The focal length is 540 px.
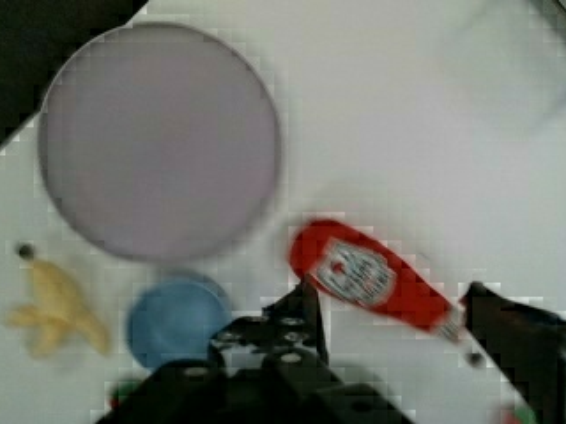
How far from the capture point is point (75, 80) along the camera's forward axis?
0.54 m

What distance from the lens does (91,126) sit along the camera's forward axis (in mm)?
552

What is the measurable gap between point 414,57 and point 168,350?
0.40m

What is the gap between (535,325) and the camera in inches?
5.49

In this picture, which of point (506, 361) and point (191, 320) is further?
point (191, 320)

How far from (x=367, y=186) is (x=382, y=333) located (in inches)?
6.21

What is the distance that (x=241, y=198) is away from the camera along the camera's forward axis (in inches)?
22.67

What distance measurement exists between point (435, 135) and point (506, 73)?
10.4 centimetres

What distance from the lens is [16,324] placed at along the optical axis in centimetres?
56.9

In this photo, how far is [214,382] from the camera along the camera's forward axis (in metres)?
0.10

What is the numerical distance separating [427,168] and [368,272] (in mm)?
131

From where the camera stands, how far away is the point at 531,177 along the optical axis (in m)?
0.59

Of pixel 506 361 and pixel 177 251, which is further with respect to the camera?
pixel 177 251

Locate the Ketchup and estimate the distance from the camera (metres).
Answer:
(370, 283), 0.561 metres

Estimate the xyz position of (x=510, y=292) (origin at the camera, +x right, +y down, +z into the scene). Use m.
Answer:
(0.247, 0.087, 0.593)

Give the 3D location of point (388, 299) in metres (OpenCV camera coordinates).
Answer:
(0.108, 0.090, 0.560)

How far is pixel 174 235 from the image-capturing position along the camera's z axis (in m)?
0.57

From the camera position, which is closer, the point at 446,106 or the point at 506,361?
the point at 506,361
